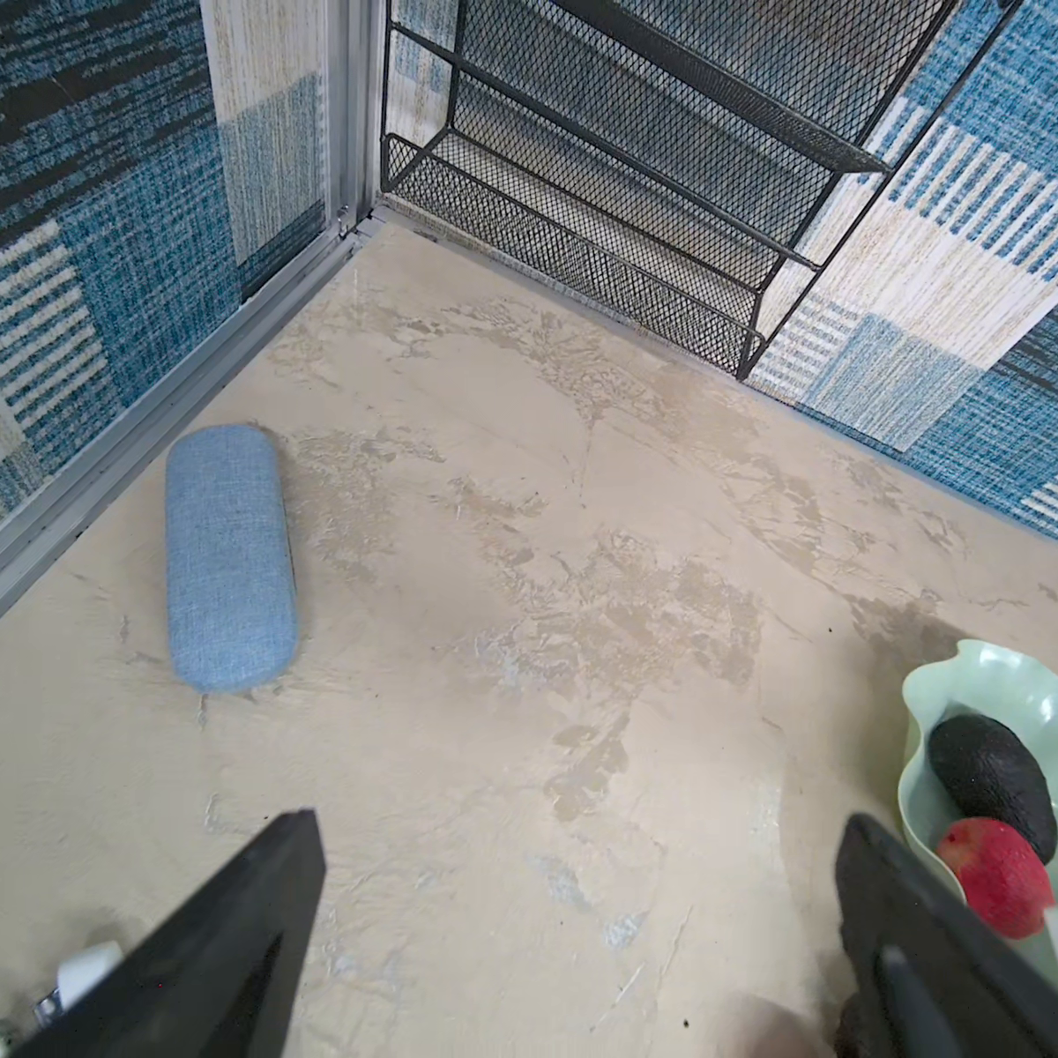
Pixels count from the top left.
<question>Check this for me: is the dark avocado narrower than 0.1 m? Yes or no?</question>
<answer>yes</answer>
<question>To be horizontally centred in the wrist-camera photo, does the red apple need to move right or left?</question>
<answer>left</answer>
